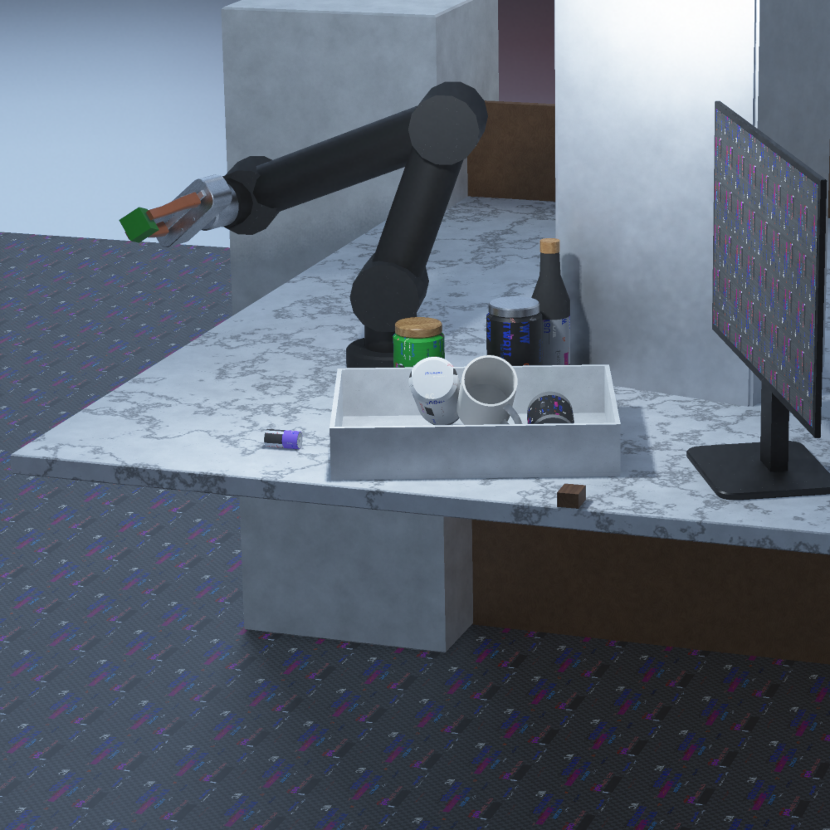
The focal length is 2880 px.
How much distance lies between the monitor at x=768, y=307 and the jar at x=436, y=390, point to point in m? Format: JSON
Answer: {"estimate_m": 0.5}
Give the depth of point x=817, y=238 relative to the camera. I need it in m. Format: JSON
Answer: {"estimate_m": 3.6}
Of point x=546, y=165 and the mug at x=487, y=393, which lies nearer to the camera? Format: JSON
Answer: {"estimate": "mug at x=487, y=393"}
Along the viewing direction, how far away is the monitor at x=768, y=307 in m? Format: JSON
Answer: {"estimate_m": 3.9}
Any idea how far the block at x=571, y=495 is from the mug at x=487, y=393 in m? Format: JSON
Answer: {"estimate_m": 0.3}
